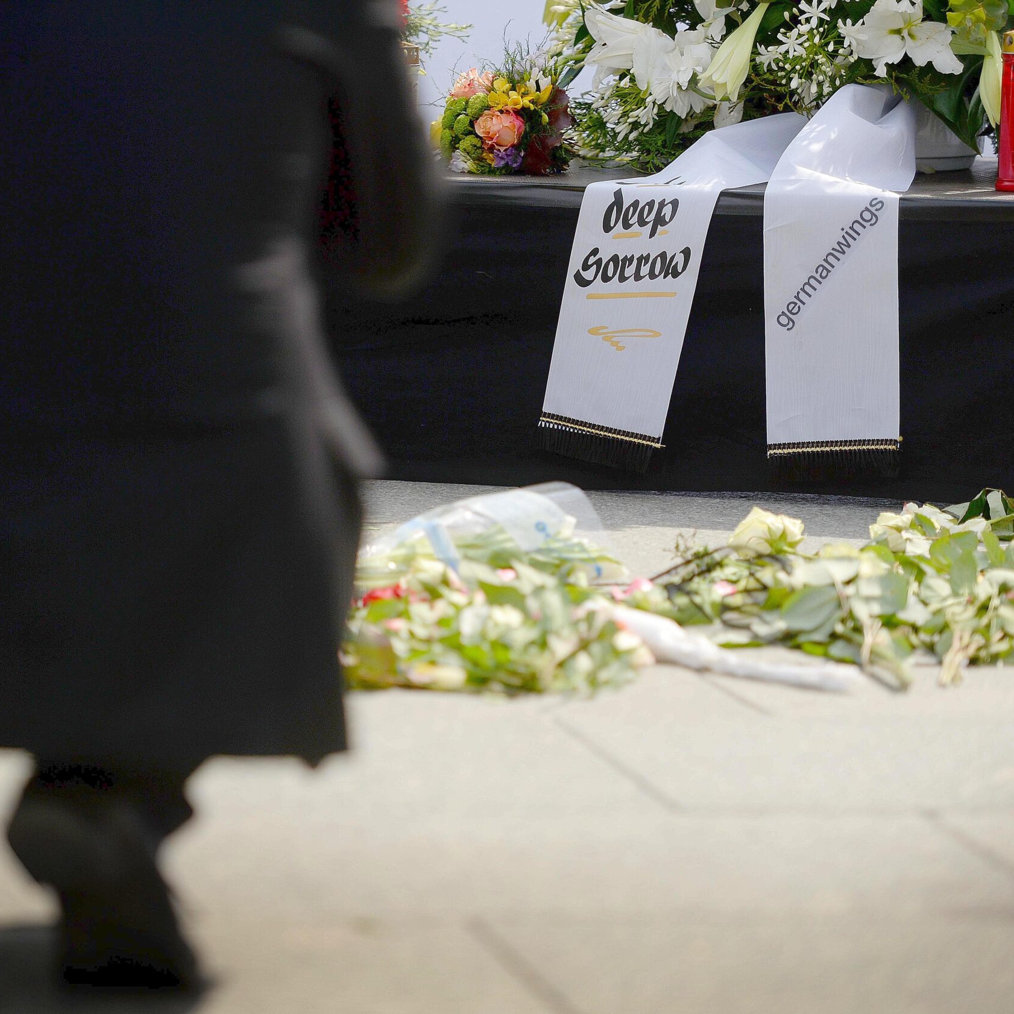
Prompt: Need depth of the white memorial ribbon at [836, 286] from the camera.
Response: 361.2 centimetres

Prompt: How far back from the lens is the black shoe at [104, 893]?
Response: 212.8 centimetres

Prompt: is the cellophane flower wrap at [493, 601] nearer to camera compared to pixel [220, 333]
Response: No

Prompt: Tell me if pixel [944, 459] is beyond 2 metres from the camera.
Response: Yes

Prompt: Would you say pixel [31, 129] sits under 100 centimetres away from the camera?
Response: No

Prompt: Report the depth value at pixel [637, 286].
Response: 371.4 centimetres

